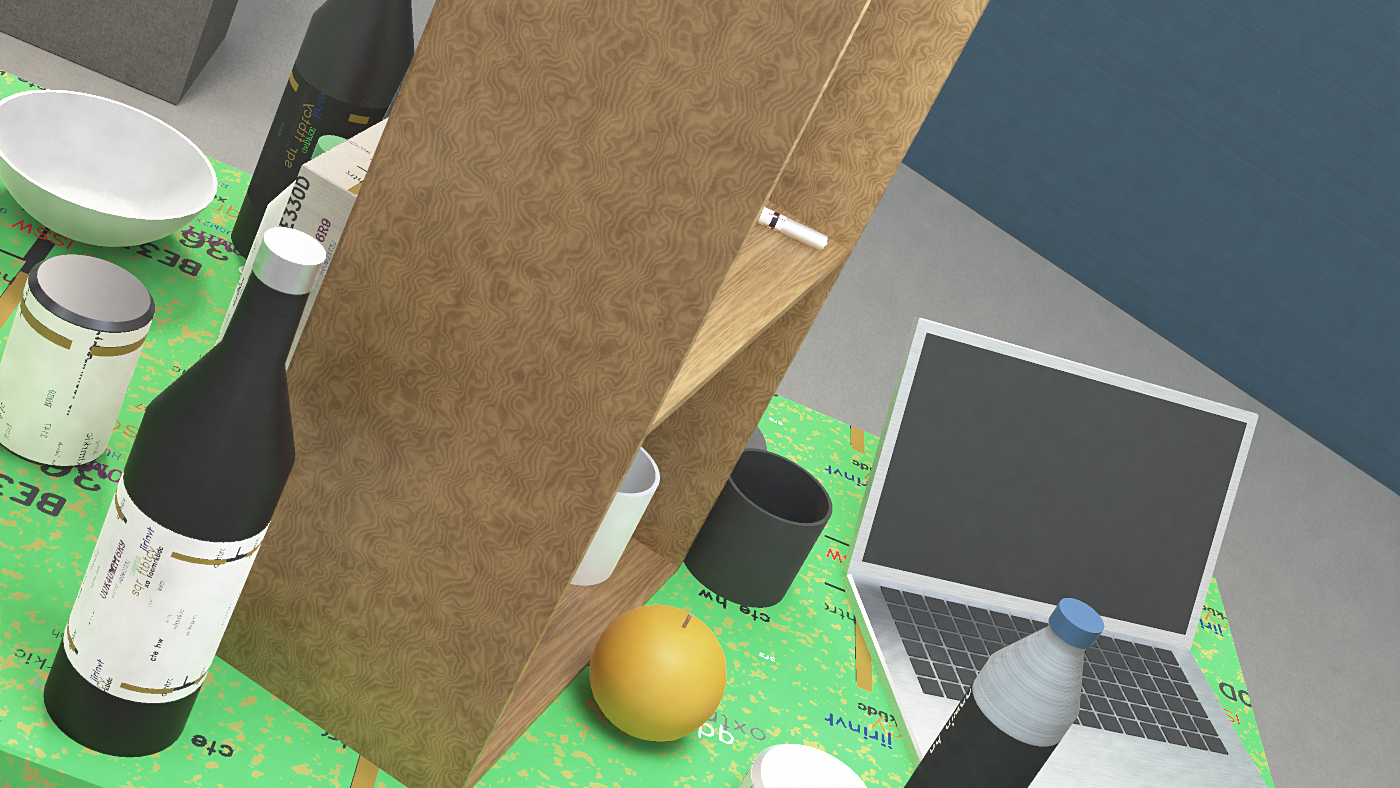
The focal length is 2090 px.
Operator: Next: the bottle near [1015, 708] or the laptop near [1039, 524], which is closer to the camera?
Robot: the bottle
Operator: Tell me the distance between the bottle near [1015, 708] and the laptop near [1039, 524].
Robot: 0.35 meters
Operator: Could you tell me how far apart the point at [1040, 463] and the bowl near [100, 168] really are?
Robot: 0.73 meters
